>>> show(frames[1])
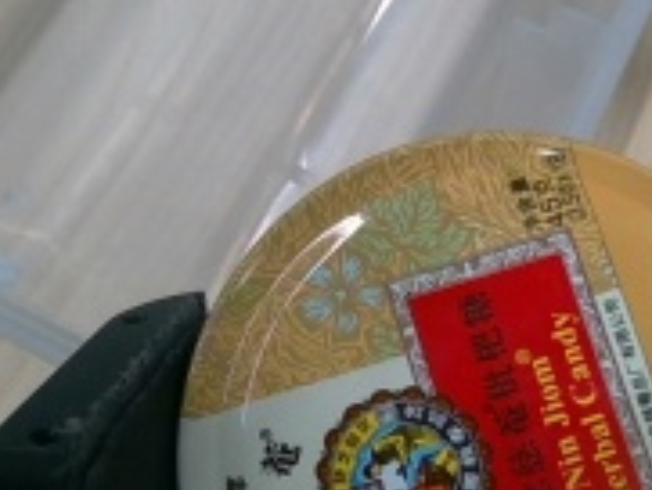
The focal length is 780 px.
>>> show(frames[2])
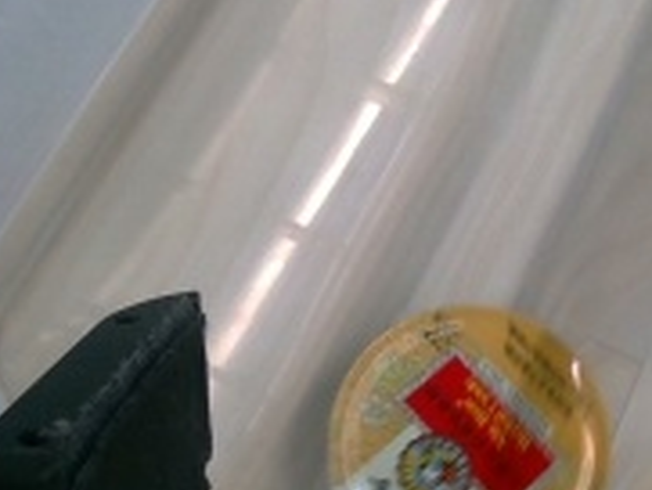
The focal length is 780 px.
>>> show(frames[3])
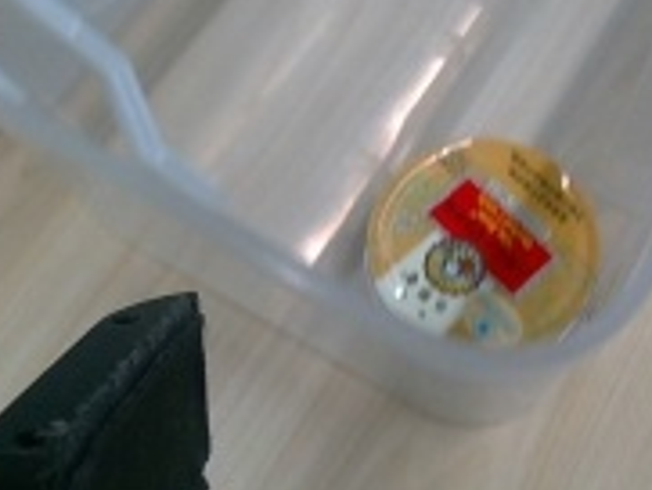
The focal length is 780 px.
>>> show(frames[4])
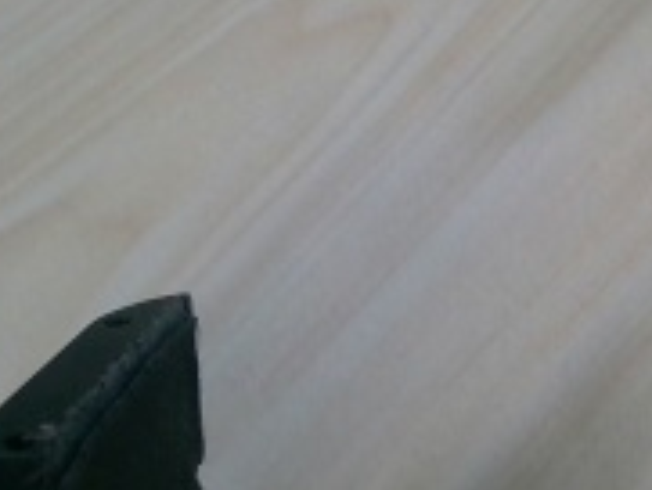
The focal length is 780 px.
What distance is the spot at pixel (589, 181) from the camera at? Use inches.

6.8 inches

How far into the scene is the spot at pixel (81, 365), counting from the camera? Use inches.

3.2 inches

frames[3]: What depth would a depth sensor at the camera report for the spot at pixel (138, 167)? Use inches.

6.9 inches

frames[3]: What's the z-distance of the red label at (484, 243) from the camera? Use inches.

9.1 inches

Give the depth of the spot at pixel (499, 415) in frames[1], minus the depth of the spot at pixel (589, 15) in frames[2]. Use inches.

-7.1 inches

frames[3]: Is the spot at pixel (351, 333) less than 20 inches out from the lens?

yes

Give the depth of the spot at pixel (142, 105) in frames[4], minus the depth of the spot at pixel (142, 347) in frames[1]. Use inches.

4.4 inches

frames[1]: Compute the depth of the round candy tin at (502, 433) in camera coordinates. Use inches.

3.0 inches

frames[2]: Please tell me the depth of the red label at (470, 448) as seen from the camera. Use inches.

7.5 inches

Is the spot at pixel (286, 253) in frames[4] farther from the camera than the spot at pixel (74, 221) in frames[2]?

no

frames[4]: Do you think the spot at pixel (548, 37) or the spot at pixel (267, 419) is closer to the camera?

the spot at pixel (267, 419)

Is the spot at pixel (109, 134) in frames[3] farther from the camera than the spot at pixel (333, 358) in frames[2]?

yes

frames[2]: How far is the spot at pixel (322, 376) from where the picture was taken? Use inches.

8.9 inches

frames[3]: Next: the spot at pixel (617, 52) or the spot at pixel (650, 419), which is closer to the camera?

the spot at pixel (650, 419)

